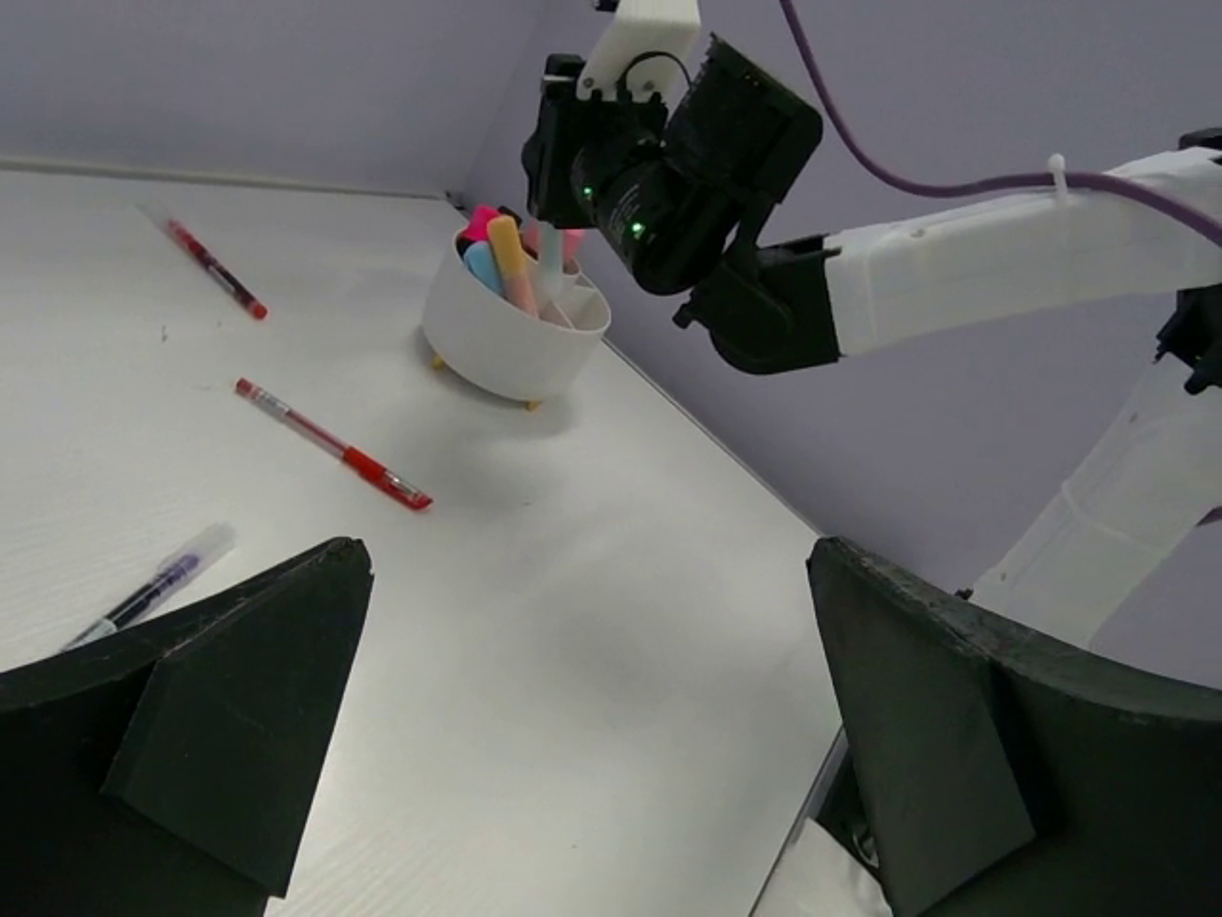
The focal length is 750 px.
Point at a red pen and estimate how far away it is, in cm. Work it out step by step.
Position in the image: (367, 467)
Endpoints: (240, 382), (427, 508)
Size in the image = sqrt((427 - 240)^2 + (508 - 382)^2) = 225 px
Real size ≈ 14.8 cm
Distance from the camera = focal length * real size / size in the image = 750 * 14.8 / 225 = 49.3 cm
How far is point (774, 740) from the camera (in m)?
0.511
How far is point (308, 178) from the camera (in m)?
0.787
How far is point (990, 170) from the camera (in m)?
0.669
